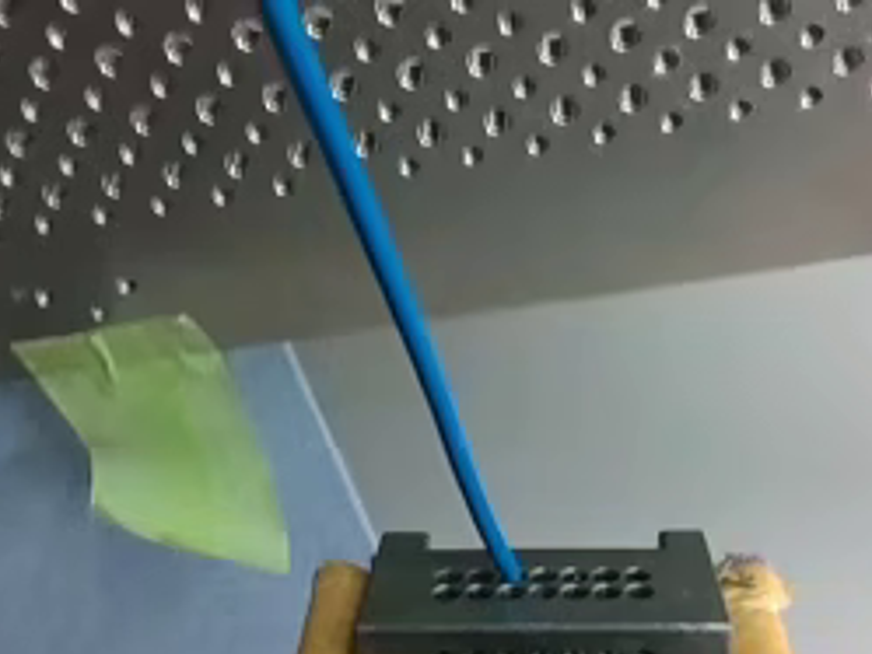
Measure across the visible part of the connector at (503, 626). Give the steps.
Real size ≈ 4.0 cm
Edge pixels: (355, 626), (726, 626)
Size in the image = 726 − 355 = 371 px
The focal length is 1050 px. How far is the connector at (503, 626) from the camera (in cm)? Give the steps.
Distance = focal length × real size / size in the image = 1050 × 4.0 / 371 = 11.3 cm
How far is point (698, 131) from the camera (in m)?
0.315
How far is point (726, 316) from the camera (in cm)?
39.3
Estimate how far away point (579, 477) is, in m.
0.475
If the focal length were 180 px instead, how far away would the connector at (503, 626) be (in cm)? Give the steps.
Distance = focal length × real size / size in the image = 180 × 4.0 / 371 = 1.9 cm
